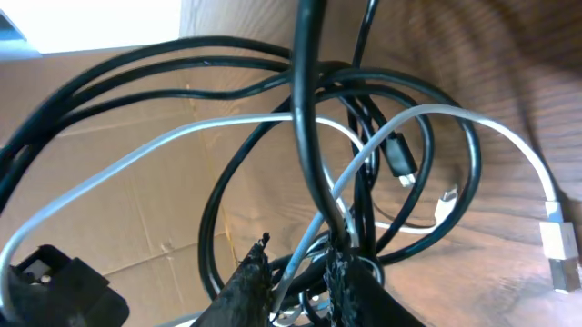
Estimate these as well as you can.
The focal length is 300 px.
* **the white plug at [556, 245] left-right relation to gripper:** Right
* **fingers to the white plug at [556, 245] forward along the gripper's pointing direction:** 2.6 cm
